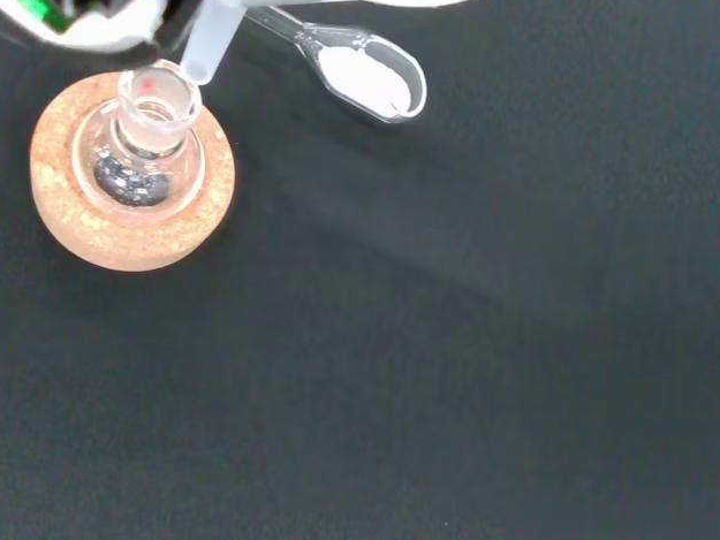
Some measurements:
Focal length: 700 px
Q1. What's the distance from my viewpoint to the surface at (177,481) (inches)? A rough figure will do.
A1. around 12 inches

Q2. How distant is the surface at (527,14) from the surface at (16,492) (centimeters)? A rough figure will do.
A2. around 37 centimeters

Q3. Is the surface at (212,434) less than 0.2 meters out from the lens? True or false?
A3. false

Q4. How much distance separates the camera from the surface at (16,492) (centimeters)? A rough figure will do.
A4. around 27 centimeters

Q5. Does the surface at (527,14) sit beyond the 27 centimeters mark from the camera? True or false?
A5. true

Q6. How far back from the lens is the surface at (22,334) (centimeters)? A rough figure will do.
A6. around 28 centimeters

